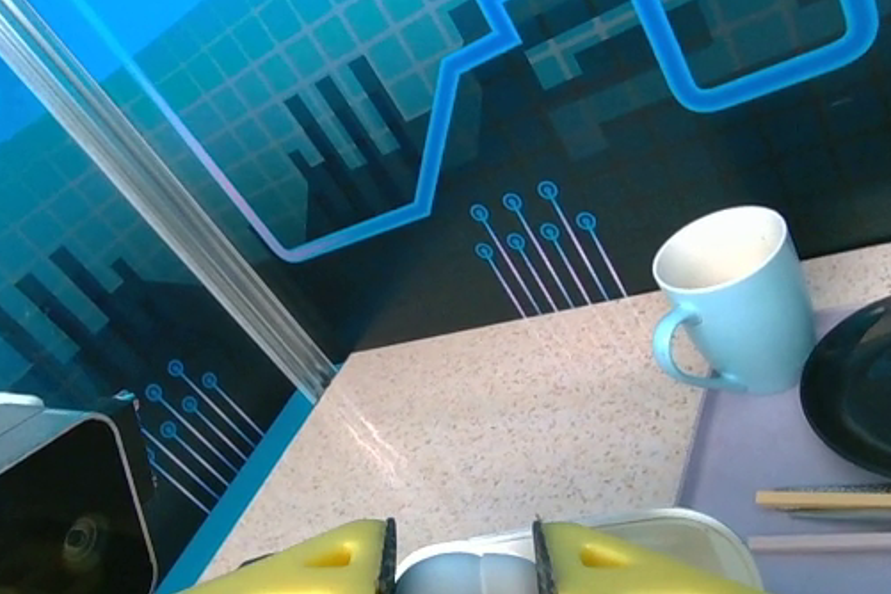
Toward the purple tray @ [756, 441], the blue mug must move in the image in this vertical direction: down.
To be horizontally centred in the photo, the purple tray @ [756, 441] would need to move left.
For it to be horizontally centred in the picture, the blue mug would have to travel to the left.
